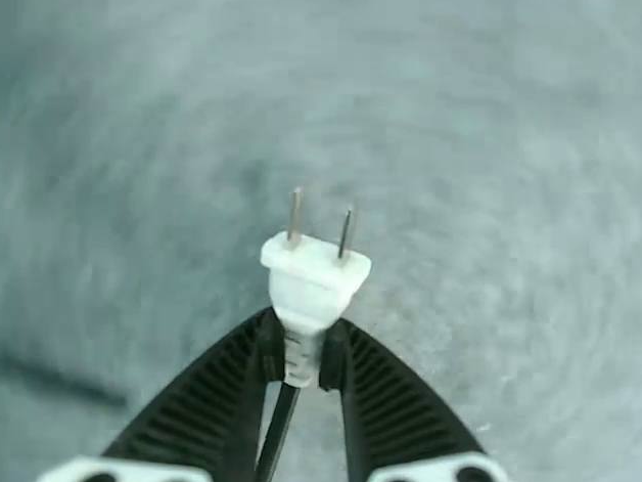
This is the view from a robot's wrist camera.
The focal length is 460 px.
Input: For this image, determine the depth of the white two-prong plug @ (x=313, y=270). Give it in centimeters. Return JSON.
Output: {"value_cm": 10.4}
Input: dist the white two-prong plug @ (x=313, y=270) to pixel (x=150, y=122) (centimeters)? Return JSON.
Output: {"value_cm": 6.3}
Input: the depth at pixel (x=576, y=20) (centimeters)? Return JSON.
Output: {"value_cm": 11.0}
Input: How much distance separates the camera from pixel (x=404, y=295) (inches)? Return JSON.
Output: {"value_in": 5.2}
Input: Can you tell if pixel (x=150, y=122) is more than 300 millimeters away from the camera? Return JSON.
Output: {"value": false}
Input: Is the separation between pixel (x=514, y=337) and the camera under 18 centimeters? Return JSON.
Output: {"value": true}
